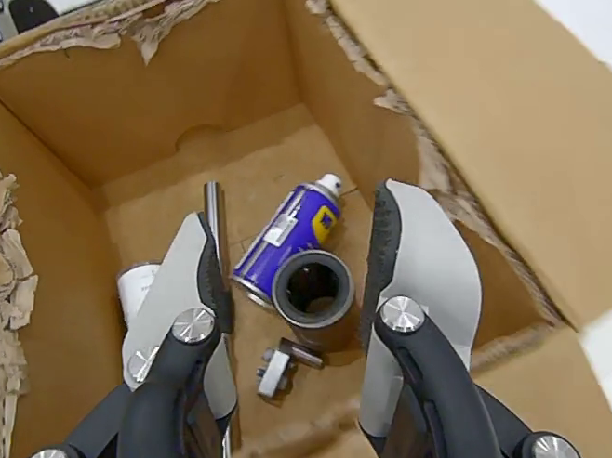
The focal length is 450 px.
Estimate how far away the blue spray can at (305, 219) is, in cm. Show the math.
True size ≈ 11.4 cm
Endpoints: (249, 297), (337, 176)
Size in pixels = √((337 - 249)² + (297 - 176)²) = 150 px
Distance from the camera = focal length · true size / size in pixels = 450 · 11.4 / 150 = 34.2 cm
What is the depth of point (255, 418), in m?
0.307
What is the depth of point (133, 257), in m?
0.374
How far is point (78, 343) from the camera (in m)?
0.263
